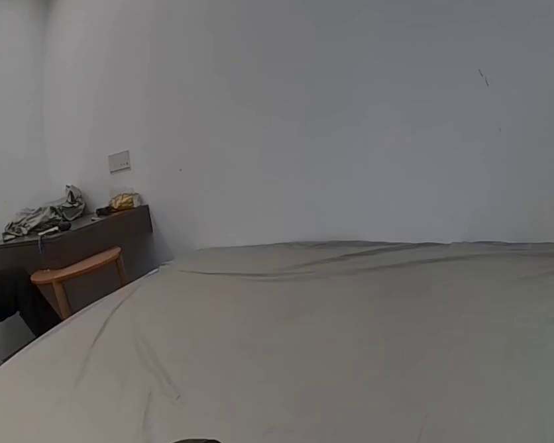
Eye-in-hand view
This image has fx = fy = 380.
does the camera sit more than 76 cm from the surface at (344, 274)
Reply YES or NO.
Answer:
YES
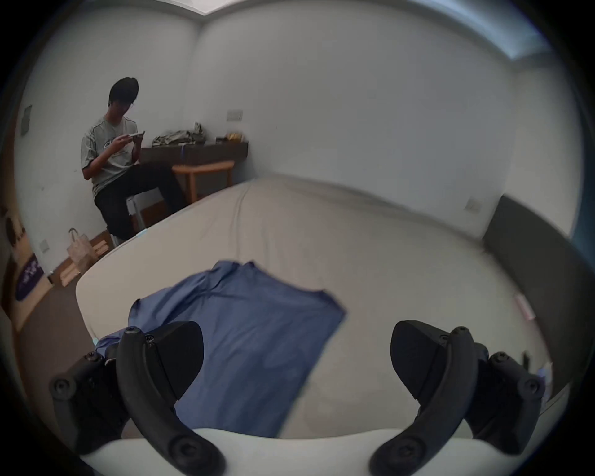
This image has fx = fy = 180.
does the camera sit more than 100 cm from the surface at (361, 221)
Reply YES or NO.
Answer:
NO
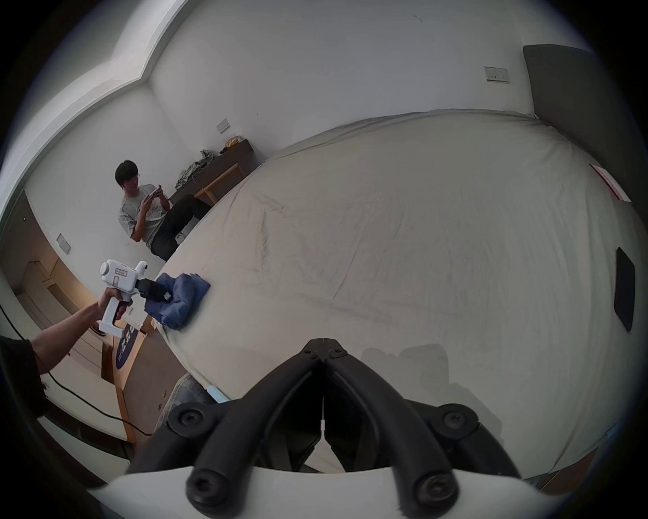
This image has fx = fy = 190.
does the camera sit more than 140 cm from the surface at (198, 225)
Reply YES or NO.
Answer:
NO
